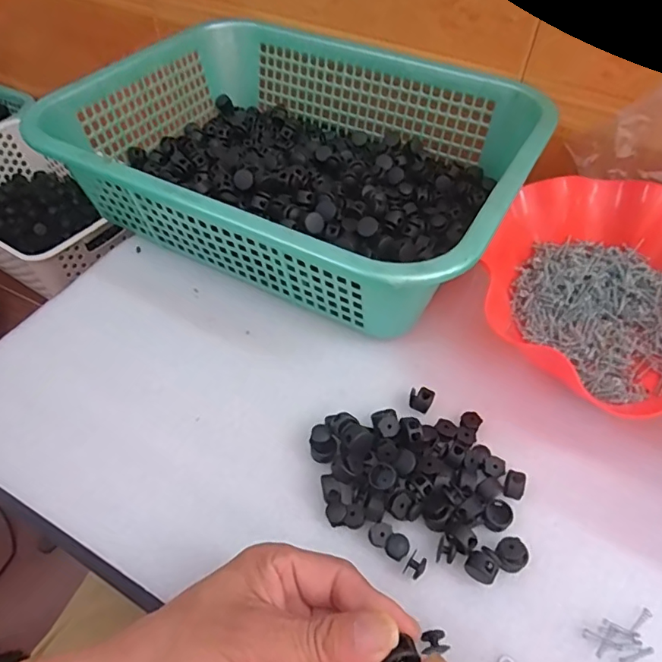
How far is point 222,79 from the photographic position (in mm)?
581

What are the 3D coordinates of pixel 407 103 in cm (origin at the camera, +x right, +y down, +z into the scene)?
(7.7, -23.0, 52.2)

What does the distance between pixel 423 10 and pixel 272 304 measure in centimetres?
31.2

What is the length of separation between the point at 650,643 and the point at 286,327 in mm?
298

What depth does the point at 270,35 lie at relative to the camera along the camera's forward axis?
562mm

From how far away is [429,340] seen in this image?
1.290 feet

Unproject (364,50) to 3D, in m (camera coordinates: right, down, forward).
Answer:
(0.034, -0.284, 0.522)

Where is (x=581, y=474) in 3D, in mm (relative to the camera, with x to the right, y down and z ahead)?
(162, 93, 333)

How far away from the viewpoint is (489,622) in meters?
0.280

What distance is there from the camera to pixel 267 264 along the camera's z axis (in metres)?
0.387

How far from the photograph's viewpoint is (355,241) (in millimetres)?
405

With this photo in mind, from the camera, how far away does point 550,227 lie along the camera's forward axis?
0.436m

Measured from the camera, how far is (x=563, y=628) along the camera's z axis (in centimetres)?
27.6

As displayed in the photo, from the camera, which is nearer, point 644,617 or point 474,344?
point 644,617

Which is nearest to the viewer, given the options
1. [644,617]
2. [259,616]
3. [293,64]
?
[259,616]

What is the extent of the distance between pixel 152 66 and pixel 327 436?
0.418 metres

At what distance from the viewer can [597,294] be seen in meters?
0.408

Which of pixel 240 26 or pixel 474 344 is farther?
pixel 240 26

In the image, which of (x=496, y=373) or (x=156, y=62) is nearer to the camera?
(x=496, y=373)

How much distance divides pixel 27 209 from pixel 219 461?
589 mm

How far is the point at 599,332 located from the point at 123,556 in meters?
0.363

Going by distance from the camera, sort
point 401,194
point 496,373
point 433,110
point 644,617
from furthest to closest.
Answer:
point 433,110
point 401,194
point 496,373
point 644,617

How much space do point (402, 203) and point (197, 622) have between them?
35.1 cm
